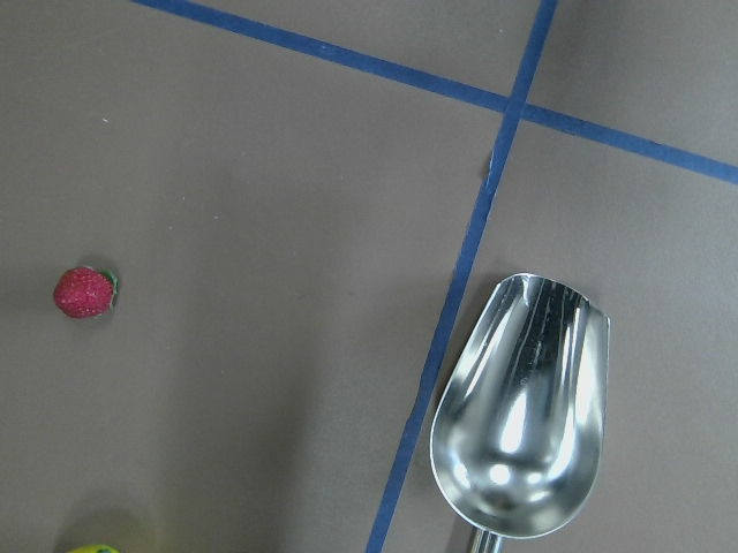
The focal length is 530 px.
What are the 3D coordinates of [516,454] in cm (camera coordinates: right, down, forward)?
(8.7, 10.7, 31.8)

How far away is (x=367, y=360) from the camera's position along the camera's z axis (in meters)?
0.34

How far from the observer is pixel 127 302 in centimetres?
33.9

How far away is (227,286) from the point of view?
338 mm

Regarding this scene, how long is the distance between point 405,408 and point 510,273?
10.9 centimetres

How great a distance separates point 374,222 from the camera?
33.4 cm

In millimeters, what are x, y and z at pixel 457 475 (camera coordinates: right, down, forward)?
(52, 119, 317)

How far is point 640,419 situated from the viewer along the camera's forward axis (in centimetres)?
34.1

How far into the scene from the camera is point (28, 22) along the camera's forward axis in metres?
0.33

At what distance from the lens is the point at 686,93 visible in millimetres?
327

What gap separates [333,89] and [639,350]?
0.829 feet

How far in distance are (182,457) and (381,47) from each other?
11.37 inches

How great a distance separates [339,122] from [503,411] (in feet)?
0.67

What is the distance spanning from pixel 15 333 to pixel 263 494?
19.0cm

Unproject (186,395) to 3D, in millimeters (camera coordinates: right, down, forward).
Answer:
(-118, 78, 343)

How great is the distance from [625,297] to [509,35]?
0.18 meters

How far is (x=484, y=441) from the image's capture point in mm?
321

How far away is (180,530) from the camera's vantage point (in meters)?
0.35
